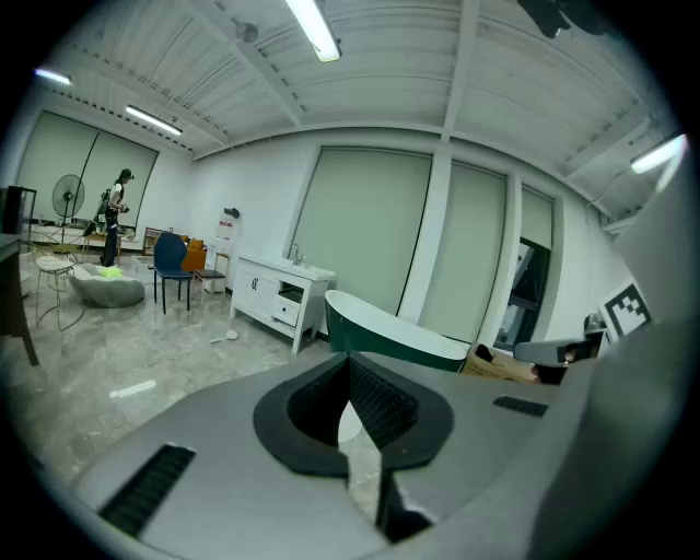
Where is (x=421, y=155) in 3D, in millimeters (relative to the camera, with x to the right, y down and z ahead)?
(934, -1496, 1700)

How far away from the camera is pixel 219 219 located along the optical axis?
6.858 feet

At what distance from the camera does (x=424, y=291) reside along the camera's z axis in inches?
63.04

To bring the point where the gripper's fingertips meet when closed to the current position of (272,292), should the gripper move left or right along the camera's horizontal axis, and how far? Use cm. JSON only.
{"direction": "left", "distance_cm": 73.3}

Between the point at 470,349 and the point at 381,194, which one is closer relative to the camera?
the point at 470,349

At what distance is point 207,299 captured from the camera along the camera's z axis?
192.2cm

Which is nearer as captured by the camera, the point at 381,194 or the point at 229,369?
the point at 229,369

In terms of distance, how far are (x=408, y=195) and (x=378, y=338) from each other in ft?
5.38

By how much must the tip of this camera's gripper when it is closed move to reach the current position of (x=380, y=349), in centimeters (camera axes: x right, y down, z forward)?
(20.9, 44.5, 91.6)

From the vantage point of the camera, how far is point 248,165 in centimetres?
226.9

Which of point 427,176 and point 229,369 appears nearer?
point 229,369

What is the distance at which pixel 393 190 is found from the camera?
1.82 m

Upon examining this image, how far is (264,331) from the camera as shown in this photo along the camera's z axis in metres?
1.67

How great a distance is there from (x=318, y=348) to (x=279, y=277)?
86.8 centimetres

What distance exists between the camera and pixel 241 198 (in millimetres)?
2283

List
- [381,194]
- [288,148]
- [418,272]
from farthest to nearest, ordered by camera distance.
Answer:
[288,148]
[381,194]
[418,272]

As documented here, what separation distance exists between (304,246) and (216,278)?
3.952 feet

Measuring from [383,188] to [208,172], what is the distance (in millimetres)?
3841

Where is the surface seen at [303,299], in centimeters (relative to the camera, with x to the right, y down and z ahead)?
(-38.9, 21.8, 142.5)

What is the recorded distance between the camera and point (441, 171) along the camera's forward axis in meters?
1.53

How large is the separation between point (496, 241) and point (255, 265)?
8.824 feet

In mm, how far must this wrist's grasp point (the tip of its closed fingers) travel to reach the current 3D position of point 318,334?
1938

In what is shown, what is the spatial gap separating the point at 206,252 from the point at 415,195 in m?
3.46

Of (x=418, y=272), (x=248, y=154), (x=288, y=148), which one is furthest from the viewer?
(x=248, y=154)

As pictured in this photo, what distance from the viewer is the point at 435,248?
1.57 m

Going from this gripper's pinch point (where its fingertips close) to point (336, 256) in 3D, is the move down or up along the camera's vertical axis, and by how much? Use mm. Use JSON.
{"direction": "up", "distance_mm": 278}

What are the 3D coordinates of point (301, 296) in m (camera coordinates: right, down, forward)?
(-0.495, 0.240, 1.723)
